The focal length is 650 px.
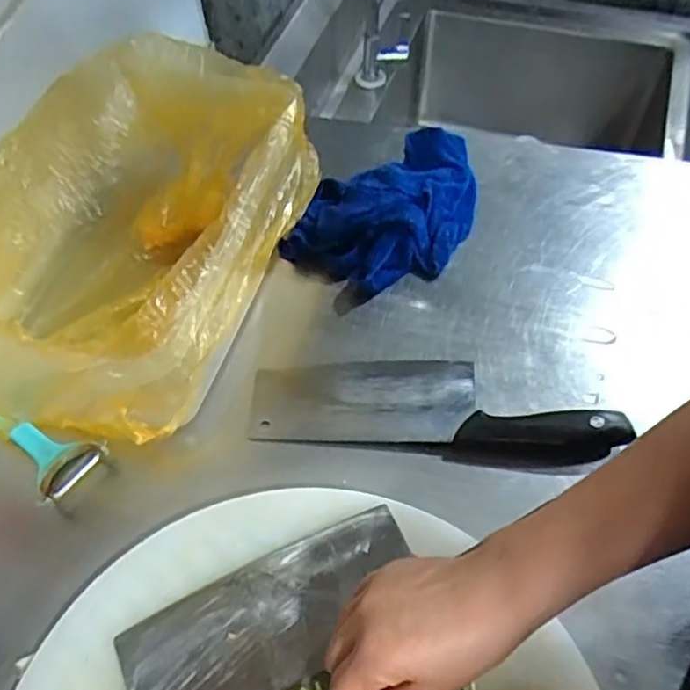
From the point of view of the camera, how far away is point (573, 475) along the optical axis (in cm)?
47.9

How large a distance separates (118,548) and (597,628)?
1.103ft

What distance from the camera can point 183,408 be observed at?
497 millimetres

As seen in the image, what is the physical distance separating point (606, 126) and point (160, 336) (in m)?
1.218

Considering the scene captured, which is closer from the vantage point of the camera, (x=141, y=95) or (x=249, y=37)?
(x=141, y=95)

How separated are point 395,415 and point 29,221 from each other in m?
0.356

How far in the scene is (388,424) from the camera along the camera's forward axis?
51.1cm

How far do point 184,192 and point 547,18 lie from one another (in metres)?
0.835

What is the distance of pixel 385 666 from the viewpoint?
303 millimetres

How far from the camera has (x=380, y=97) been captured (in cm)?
106.9

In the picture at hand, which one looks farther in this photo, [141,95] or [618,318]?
[141,95]

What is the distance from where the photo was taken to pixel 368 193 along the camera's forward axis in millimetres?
612

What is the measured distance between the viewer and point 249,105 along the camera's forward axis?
63.4cm

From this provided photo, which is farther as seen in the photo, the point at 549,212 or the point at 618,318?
the point at 549,212

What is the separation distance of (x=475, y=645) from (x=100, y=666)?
245 mm

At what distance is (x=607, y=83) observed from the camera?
49.25 inches

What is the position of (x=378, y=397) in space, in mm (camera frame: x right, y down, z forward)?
(27, 44, 528)

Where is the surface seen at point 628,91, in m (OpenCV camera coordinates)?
(0.518, -0.457, 1.265)

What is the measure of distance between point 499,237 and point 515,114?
2.676ft

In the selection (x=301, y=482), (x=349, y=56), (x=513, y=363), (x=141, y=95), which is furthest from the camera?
(x=349, y=56)

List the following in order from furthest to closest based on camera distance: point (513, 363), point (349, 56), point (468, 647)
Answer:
point (349, 56), point (513, 363), point (468, 647)

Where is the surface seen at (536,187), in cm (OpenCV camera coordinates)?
(19.5, -15.7, 68.8)

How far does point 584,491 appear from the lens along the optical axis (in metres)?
0.327
